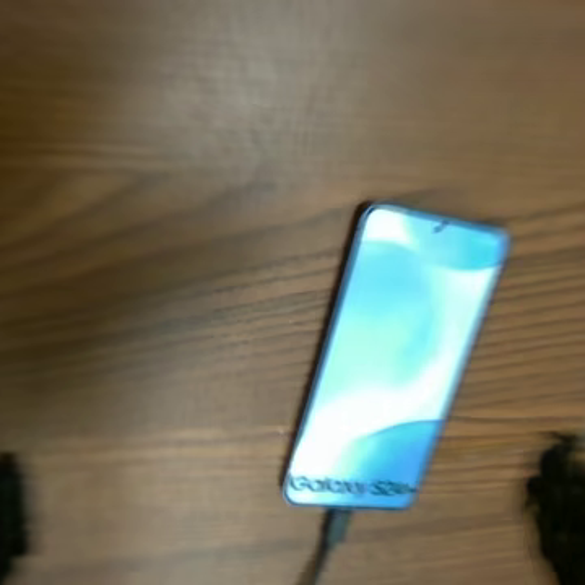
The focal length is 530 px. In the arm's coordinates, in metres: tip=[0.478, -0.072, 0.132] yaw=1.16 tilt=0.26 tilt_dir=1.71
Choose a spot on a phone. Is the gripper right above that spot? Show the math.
Phone: pixel (423, 259)
Where the gripper would land: (189, 271)
Error right in the image ≈ 0.102 m
Error up in the image ≈ 0.003 m
Image right, in the arm's axes = (cos(yaw), sin(yaw)) = (cos(1.16), sin(1.16)) = (0.399, 0.917)
Image up, in the arm's axes = (-sin(yaw), cos(yaw)) = (-0.917, 0.399)
Move = error right × image right + error up × image up = 0.102 × (0.399, 0.917) + 0.003 × (-0.917, 0.399) = (0.038, 0.095) m
New position = tip + move = (0.478, -0.072) + (0.038, 0.095) = (0.516, 0.023) m
Distance to move = √(0.038² + 0.095²) = 0.102 m
Lined up (within 0.02 m)? 0.102 ≥ 0.02, so no
